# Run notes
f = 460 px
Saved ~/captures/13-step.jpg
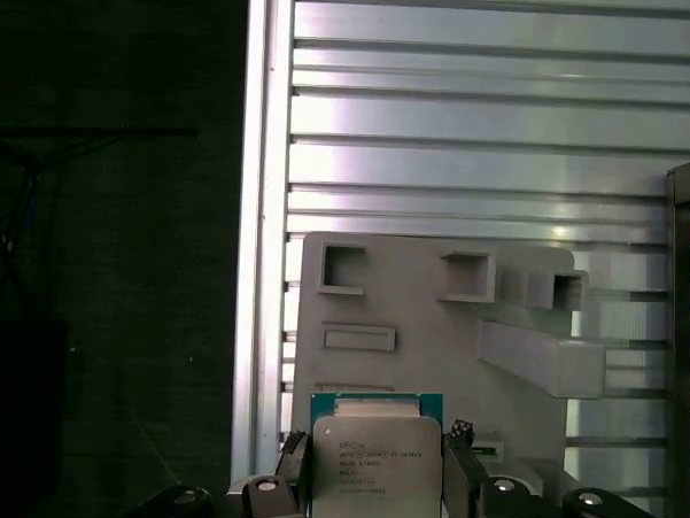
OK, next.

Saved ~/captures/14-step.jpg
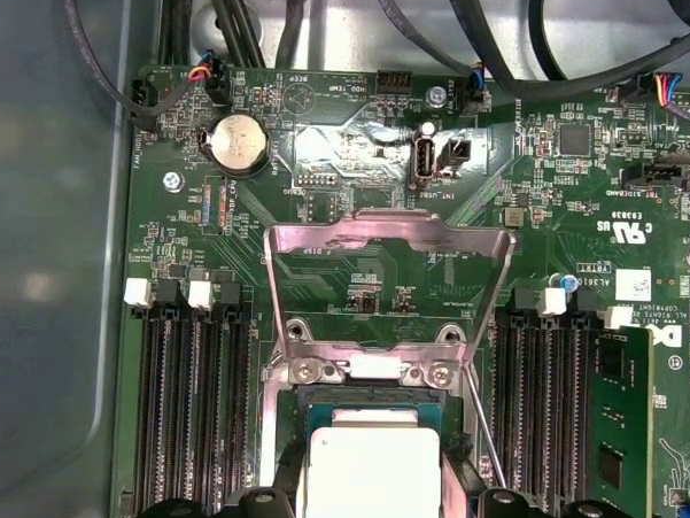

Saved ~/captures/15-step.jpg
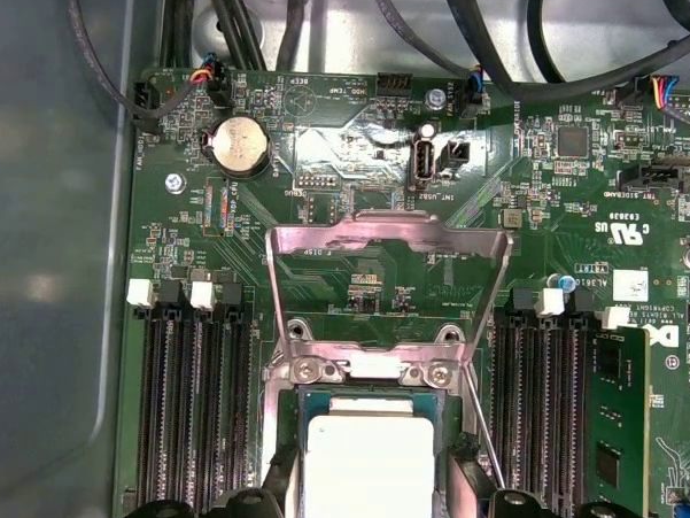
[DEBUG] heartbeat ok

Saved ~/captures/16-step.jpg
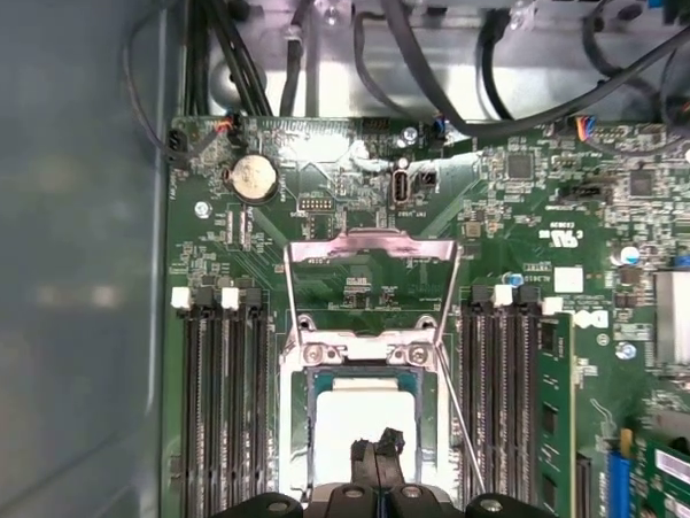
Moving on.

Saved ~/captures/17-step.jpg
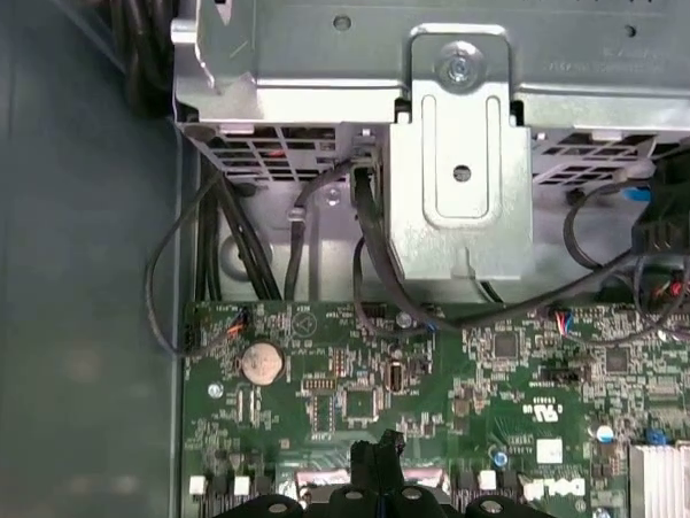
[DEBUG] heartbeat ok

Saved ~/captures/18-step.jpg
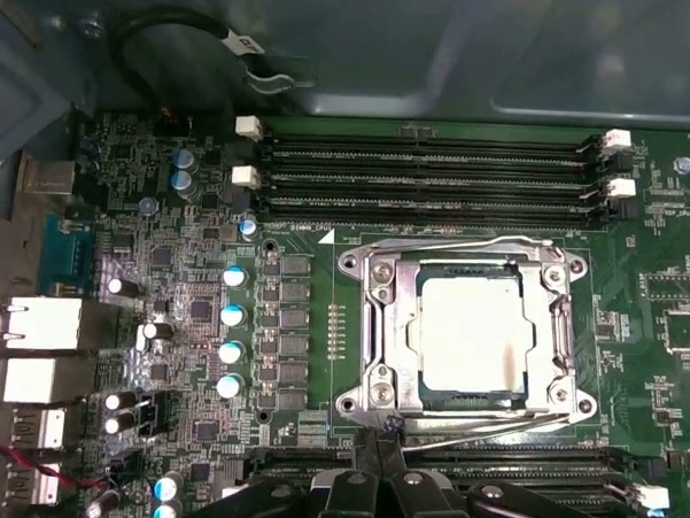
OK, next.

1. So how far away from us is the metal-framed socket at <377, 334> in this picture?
around 6.9 in
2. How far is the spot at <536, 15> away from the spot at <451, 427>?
around 5.7 in
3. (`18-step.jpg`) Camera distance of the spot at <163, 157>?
around 7.5 in
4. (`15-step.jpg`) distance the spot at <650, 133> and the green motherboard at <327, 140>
around 4.8 in
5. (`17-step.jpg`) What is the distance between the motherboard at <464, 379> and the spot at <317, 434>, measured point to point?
around 3.1 in
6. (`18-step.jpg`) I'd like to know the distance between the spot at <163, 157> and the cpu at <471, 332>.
around 5.7 in
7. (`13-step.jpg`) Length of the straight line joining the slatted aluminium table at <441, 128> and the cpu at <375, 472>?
around 11.7 in
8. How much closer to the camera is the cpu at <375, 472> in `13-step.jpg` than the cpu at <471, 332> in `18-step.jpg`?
1.1 in
